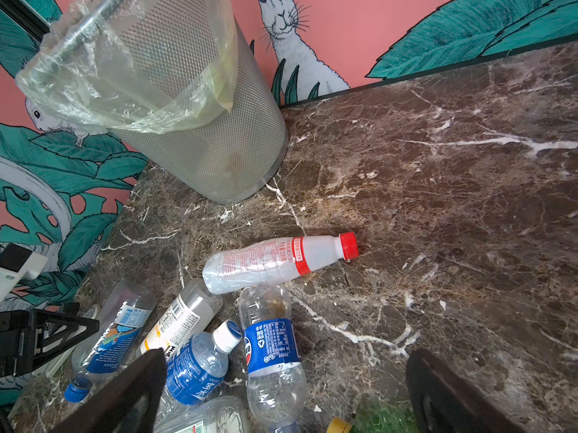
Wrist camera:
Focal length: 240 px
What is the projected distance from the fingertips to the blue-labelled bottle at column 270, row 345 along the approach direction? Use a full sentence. Only counting the approach direction, the blue-labelled bottle at column 270, row 345 is forward of the fingertip plane by 4.3 in.
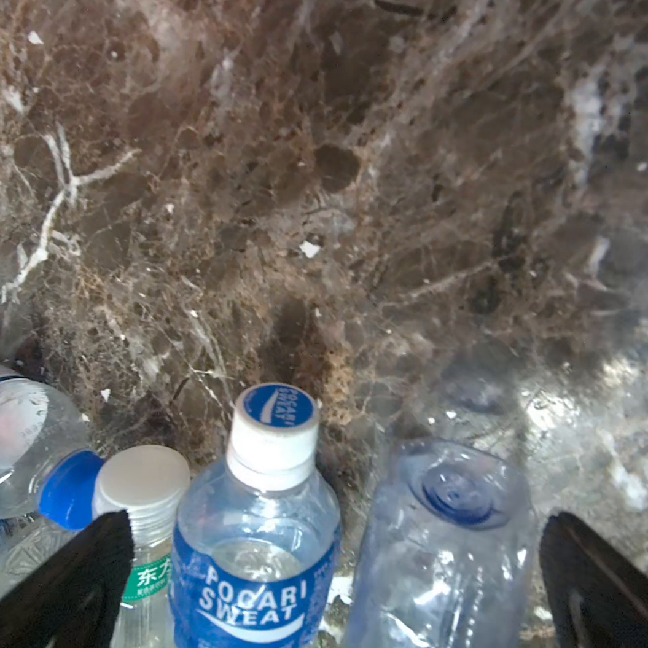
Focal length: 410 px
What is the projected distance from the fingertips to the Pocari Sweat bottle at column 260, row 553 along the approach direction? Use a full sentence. Only counting the approach direction, the Pocari Sweat bottle at column 260, row 553 is forward of the fingertip plane by 1.0 in.
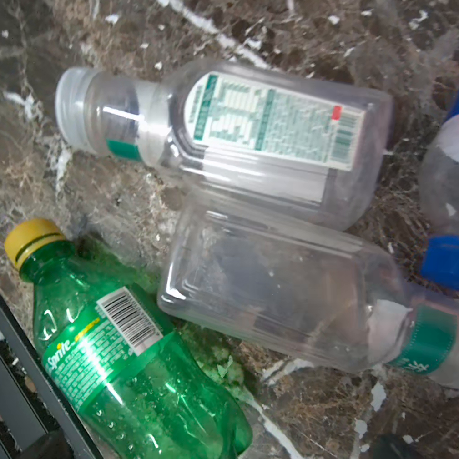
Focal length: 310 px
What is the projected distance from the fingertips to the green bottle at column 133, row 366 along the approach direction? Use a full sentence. Only counting the approach direction, the green bottle at column 133, row 366 is forward of the fingertip plane by 1.7 in.
